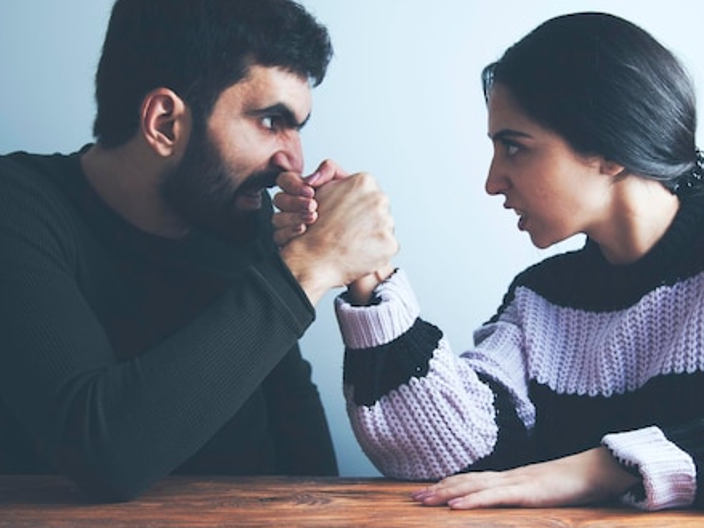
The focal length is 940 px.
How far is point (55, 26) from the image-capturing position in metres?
1.74

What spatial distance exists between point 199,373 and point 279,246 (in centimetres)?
30

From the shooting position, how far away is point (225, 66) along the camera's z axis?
1403 millimetres

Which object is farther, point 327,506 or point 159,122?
point 159,122

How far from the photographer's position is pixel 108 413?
1090 millimetres

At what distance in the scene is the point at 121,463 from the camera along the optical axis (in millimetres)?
1094

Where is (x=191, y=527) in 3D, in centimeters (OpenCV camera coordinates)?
(-17, 29, 103)

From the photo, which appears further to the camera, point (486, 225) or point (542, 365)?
point (486, 225)

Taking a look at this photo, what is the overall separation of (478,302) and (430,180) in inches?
9.7

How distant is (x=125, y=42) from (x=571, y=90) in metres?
0.67

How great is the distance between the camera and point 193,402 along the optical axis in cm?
111

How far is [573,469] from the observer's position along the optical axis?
1.10 meters

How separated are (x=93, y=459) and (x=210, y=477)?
26 centimetres

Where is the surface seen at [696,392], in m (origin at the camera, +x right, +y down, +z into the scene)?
(0.46, 0.17, 1.22)

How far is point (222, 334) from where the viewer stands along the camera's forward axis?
1126 mm

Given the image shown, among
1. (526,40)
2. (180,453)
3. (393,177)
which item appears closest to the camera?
(180,453)

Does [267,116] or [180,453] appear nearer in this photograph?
[180,453]

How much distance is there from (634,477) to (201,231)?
78 cm

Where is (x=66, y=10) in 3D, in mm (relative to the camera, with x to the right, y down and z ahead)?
(-514, -457, 1739)

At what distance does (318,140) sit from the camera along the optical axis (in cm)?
174

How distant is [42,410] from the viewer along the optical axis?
1.11 metres

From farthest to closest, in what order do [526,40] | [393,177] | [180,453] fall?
[393,177]
[526,40]
[180,453]

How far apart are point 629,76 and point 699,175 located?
0.70ft
